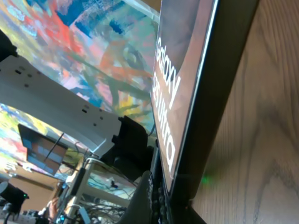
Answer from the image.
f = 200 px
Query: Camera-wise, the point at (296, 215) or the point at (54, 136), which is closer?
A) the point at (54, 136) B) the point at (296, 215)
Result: B) the point at (296, 215)
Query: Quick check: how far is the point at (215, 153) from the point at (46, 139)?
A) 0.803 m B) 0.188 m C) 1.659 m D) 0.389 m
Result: C) 1.659 m
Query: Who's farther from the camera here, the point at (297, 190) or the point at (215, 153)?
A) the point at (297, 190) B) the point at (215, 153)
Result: B) the point at (215, 153)
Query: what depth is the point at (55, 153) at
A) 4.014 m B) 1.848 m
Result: B) 1.848 m
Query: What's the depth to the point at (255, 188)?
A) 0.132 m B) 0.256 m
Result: B) 0.256 m
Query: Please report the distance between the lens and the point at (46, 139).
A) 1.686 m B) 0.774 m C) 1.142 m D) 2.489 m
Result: A) 1.686 m
